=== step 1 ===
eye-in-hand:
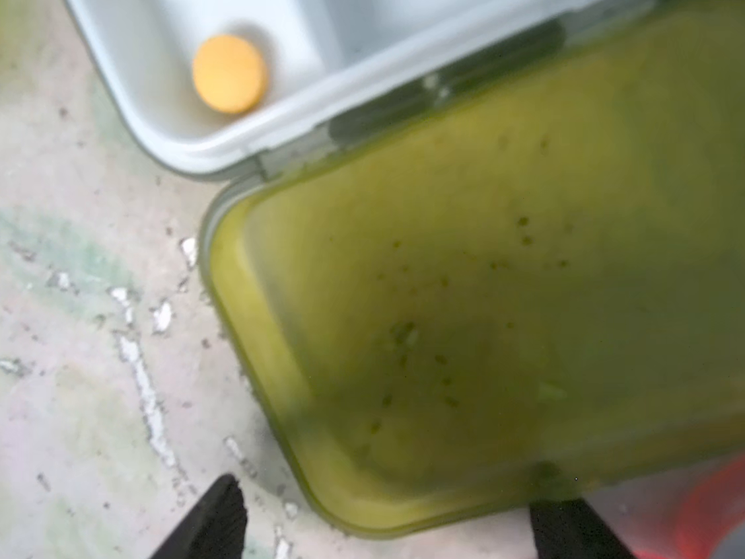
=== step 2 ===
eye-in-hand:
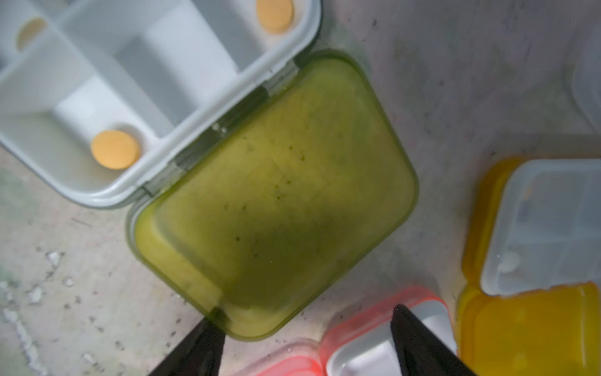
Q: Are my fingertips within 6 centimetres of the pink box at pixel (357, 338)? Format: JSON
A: {"estimate": true}
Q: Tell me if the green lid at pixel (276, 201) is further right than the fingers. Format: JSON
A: {"estimate": false}
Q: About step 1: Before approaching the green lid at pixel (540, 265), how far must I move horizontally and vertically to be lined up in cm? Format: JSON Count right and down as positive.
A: {"right_cm": 3.0, "down_cm": -4.6}
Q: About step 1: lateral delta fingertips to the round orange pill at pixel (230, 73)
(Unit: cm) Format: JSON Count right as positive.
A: {"right_cm": -2.5}
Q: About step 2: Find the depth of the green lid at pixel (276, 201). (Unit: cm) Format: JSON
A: {"estimate_cm": 8.8}
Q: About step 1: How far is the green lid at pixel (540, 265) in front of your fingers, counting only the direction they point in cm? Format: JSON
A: {"estimate_cm": 0.9}
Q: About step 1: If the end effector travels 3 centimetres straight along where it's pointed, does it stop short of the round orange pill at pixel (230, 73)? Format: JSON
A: {"estimate": false}
